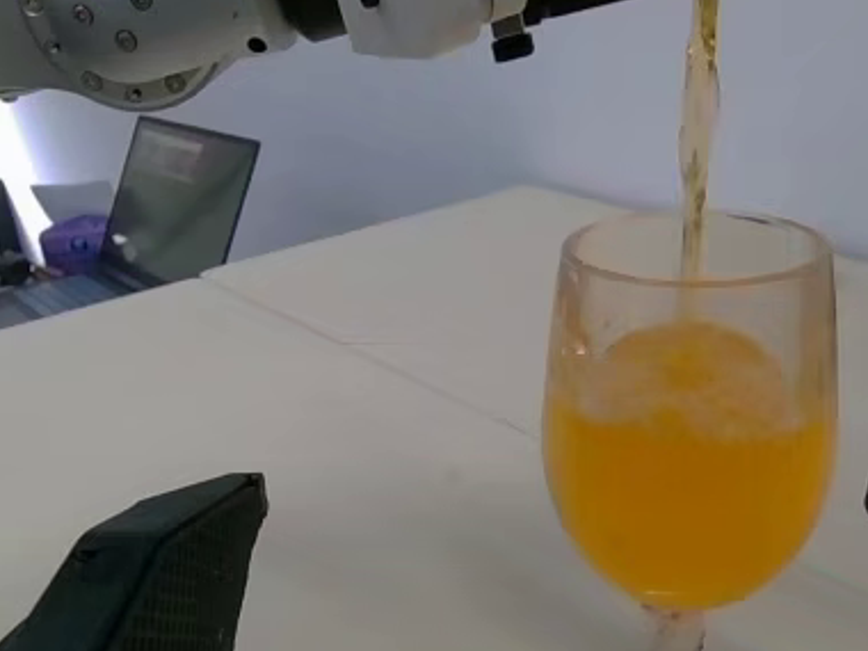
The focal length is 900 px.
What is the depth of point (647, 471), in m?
0.188
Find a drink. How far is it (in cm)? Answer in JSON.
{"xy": [688, 462], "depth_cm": 18.4}
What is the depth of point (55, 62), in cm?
23.8
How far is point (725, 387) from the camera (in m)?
0.181
